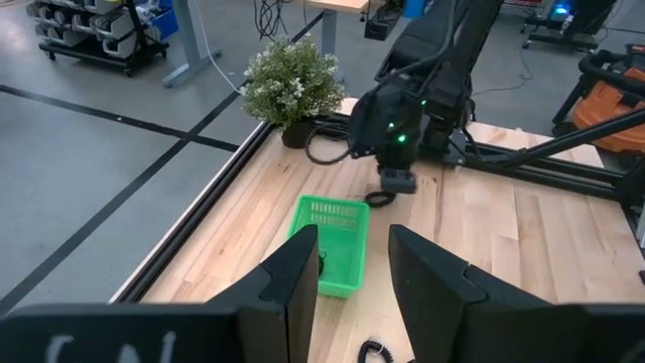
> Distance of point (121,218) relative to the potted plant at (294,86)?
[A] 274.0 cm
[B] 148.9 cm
B
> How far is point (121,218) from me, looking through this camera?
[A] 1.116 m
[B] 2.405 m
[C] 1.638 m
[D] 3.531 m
C
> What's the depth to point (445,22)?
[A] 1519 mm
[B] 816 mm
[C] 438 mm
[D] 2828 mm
C
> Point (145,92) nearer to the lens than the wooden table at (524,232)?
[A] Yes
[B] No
B
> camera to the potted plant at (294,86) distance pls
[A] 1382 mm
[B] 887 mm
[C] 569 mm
C
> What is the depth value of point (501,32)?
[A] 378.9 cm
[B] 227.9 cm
A
